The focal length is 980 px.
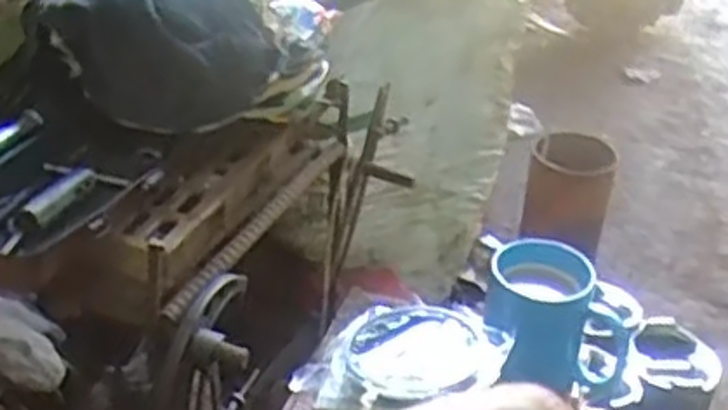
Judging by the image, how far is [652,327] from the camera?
3.395 ft

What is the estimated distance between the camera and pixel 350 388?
2.262ft

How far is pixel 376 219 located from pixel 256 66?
47.4cm

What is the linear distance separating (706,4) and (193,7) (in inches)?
60.14

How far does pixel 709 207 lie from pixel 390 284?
534mm

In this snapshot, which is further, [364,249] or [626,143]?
[626,143]

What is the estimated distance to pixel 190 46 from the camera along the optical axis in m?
0.680

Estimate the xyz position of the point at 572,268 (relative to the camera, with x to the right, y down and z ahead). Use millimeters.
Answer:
(170, 52, 806)

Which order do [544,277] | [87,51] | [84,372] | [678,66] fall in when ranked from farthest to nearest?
[678,66]
[84,372]
[544,277]
[87,51]

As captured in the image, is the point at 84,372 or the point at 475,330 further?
the point at 84,372

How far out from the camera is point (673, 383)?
0.966 meters

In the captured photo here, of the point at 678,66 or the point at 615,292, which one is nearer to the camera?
the point at 615,292

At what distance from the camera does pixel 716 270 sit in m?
1.271

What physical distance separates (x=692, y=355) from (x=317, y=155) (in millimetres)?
454

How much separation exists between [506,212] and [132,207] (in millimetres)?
813

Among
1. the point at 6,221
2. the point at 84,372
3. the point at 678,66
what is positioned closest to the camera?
the point at 6,221

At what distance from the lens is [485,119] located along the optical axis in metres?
1.173

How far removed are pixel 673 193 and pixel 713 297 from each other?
0.675ft

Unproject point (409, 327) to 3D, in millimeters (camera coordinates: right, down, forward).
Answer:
(34, 91, 737)

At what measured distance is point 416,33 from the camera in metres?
1.079

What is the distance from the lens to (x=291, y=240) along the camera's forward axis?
3.860 feet

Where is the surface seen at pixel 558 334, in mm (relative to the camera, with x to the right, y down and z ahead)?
(154, 102, 784)

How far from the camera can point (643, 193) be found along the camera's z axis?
139.4 centimetres
